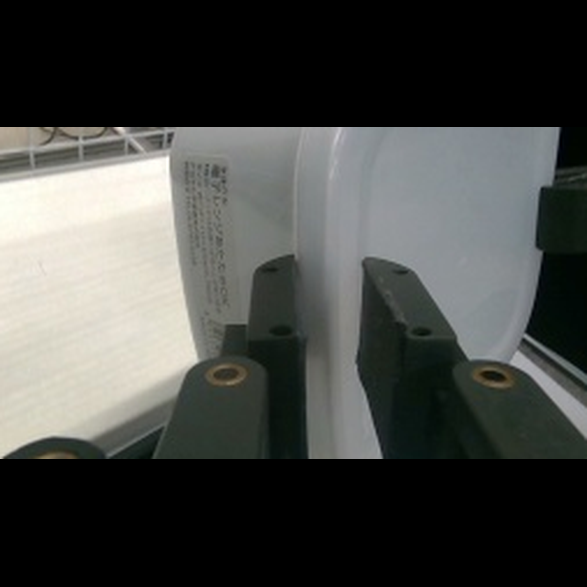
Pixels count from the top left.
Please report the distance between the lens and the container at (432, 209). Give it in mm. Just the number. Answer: 163
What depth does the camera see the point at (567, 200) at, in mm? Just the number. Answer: 174
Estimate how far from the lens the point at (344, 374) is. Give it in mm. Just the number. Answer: 126
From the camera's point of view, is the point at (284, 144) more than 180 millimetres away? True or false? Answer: False.
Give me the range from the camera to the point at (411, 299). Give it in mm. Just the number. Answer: 96
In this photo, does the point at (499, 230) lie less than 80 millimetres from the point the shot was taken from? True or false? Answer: False.
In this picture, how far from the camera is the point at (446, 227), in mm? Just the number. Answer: 171
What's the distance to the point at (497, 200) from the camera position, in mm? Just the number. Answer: 179
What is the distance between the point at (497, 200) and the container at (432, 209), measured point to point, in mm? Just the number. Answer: 32
